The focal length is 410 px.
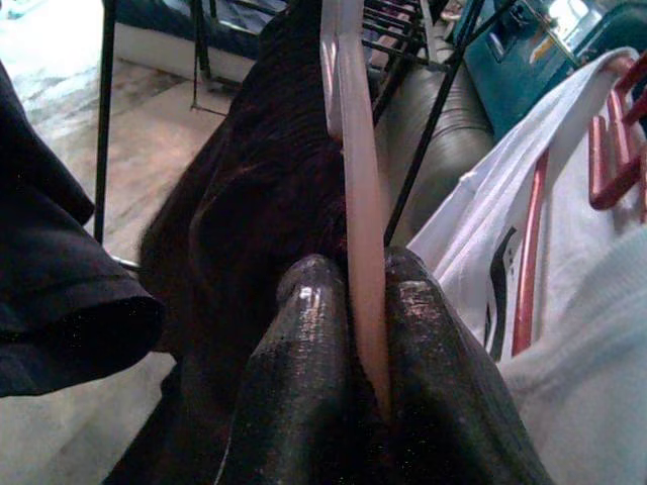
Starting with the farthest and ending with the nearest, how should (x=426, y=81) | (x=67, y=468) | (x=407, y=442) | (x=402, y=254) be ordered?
1. (x=426, y=81)
2. (x=67, y=468)
3. (x=402, y=254)
4. (x=407, y=442)

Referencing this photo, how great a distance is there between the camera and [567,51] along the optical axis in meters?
0.57

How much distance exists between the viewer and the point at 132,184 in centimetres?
99.0

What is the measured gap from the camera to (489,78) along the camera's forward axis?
2.593 ft

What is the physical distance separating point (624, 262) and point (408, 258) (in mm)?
98

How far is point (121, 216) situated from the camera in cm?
92.3

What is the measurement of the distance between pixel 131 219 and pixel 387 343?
970 mm

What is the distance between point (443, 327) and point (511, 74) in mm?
785

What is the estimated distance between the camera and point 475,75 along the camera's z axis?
2.774ft

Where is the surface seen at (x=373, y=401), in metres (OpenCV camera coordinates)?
(0.008, 0.025, 0.063)

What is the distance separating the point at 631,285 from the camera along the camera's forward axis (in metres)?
0.12

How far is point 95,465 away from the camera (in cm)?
63.7

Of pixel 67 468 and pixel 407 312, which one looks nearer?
pixel 407 312

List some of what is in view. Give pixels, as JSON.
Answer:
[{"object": "pale pink hanger", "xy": [358, 202]}]

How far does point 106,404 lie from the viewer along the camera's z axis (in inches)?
27.27

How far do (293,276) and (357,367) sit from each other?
0.02 meters

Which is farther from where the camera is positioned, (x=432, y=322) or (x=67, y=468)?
(x=67, y=468)

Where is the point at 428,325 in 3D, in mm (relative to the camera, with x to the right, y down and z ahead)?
(16, 14, 62)
